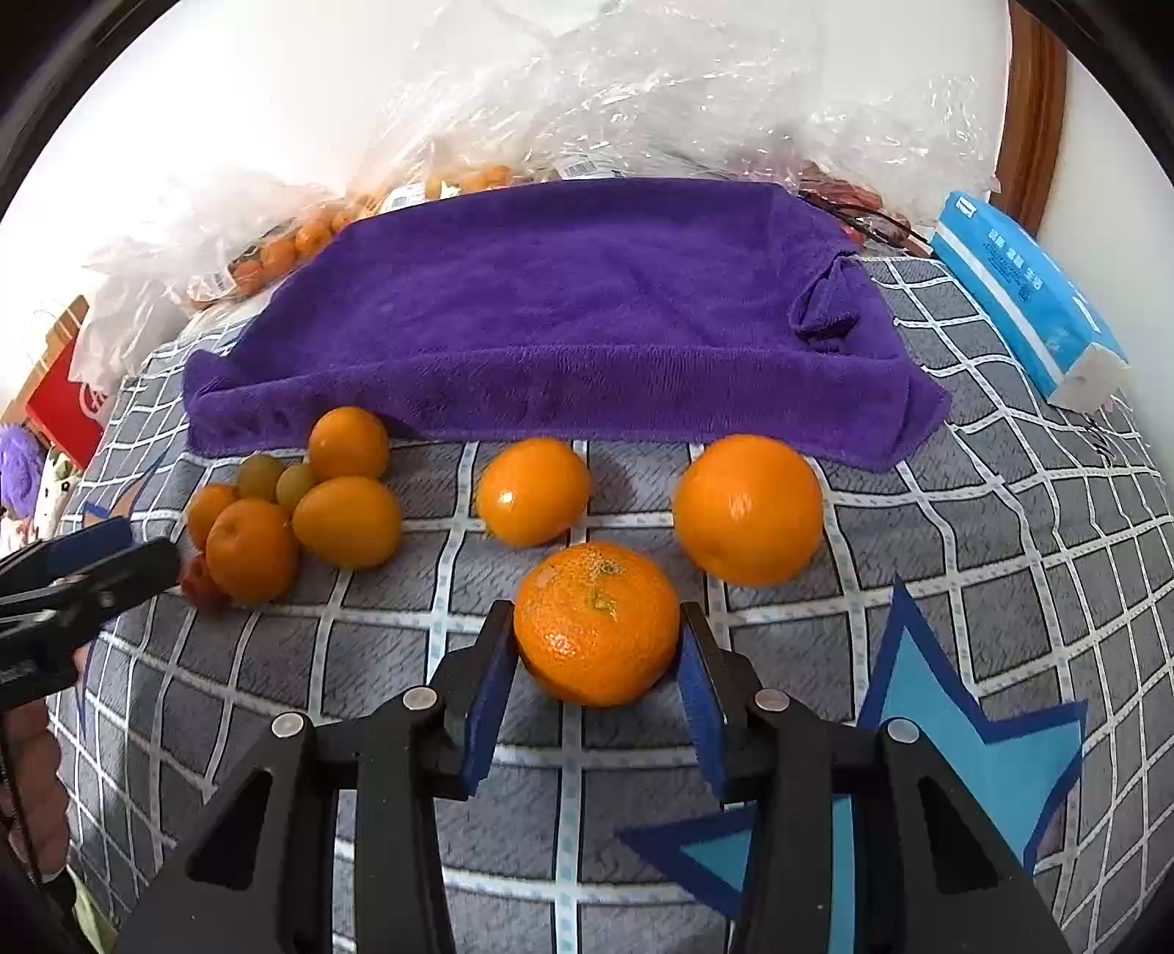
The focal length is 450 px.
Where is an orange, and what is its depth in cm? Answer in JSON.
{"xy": [748, 505], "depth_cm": 10.8}
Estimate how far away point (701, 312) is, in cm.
20.0
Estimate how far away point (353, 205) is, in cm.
33.2
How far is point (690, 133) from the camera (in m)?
0.235
